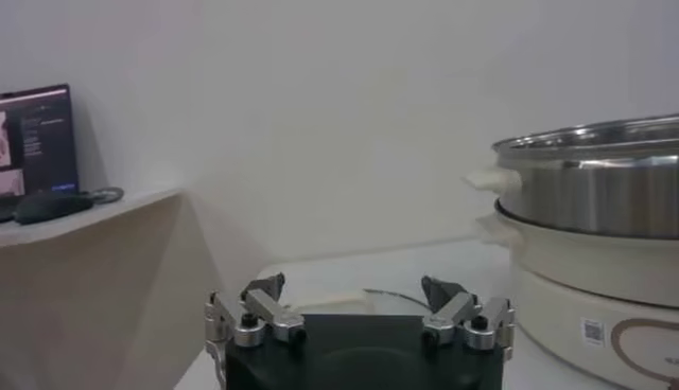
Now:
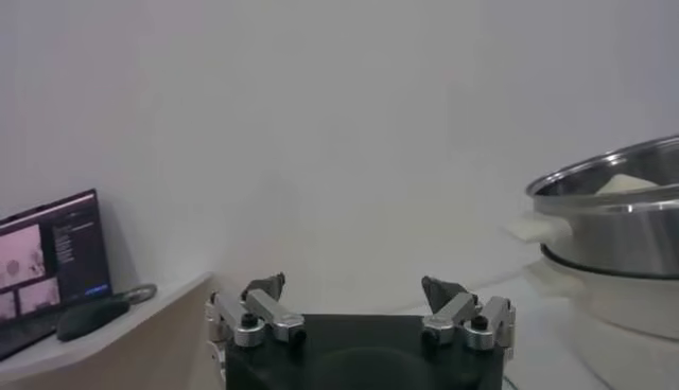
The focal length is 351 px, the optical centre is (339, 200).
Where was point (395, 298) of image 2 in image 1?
[357, 240]
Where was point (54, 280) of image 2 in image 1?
[20, 171]
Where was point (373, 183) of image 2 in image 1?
[355, 125]
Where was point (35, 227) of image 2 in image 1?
[2, 114]
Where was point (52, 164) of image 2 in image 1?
[22, 49]
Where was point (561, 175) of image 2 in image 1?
[530, 140]
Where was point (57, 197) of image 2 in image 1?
[27, 86]
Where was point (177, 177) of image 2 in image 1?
[157, 86]
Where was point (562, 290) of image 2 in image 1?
[503, 240]
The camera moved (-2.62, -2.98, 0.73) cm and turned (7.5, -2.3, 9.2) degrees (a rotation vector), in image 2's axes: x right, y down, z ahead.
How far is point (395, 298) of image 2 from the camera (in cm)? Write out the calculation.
In image 1: (357, 240)
Lens distortion: small
With the camera's turn undone = (357, 240) rotated by (-7.5, 2.3, -9.2) degrees = (382, 283)
Disparity in y = 283 - 298 = -15 px
Pixels from centre = 283 - 200 = 83 px
Depth = (focal length * move down - pixels from centre * move ahead) / disparity = (351 * (-2.98) - 83 * 0.73) / (-15) = (-1045.98 - 60.59) / (-15) = -1106.57 / (-15) = 73.8 cm
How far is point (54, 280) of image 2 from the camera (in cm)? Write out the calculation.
In image 1: (20, 171)
Lens distortion: small
With the camera's turn undone = (20, 171) rotated by (-7.5, 2.3, -9.2) degrees = (46, 266)
Disparity in y = 266 - 280 = -14 px
Pixels from centre = 266 - 200 = 66 px
Depth = (focal length * move down - pixels from centre * move ahead) / disparity = (351 * (-2.98) - 66 * 0.73) / (-14) = (-1045.98 - 48.18) / (-14) = -1094.16 / (-14) = 78.2 cm
